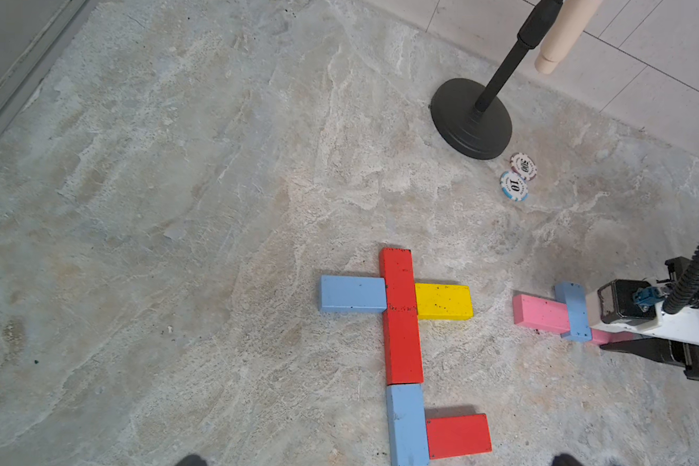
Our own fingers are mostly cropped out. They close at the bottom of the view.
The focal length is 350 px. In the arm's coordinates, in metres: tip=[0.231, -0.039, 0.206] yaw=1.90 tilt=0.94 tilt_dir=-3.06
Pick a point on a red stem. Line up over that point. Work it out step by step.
Red stem: pixel (400, 317)
Spot straight below the gripper: (295, 447)
Gap right in the image ≈ 0.081 m
Gap up in the image ≈ 0.099 m
Image right, in the arm's axes = (cos(yaw), sin(yaw)) = (cos(1.90), sin(1.90)) = (-0.323, 0.946)
Image up, in the arm's axes = (-sin(yaw), cos(yaw)) = (-0.946, -0.323)
Move = gap right × image right + gap up × image up = 0.081 × (-0.323, 0.946) + 0.099 × (-0.946, -0.323) = (-0.120, 0.045) m
New position = tip + move = (0.231, -0.039) + (-0.120, 0.045) = (0.111, 0.006) m
Length of the move = √((-0.120)² + 0.045²) = 0.128 m
Lined up before the move (within 0.02 m)? 0.128 ≥ 0.02, so no
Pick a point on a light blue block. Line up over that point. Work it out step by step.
Light blue block: pixel (572, 311)
Spot straight below the gripper: (295, 447)
Gap right in the image ≈ 0.284 m
Gap up in the image ≈ 0.122 m
Image right, in the arm's axes = (cos(yaw), sin(yaw)) = (cos(1.90), sin(1.90)) = (-0.323, 0.946)
Image up, in the arm's axes = (-sin(yaw), cos(yaw)) = (-0.946, -0.323)
Move = gap right × image right + gap up × image up = 0.284 × (-0.323, 0.946) + 0.122 × (-0.946, -0.323) = (-0.207, 0.229) m
New position = tip + move = (0.231, -0.039) + (-0.207, 0.229) = (0.024, 0.190) m
Length of the move = √((-0.207)² + 0.229²) = 0.309 m
Lined up before the move (within 0.02 m)? 0.309 ≥ 0.02, so no
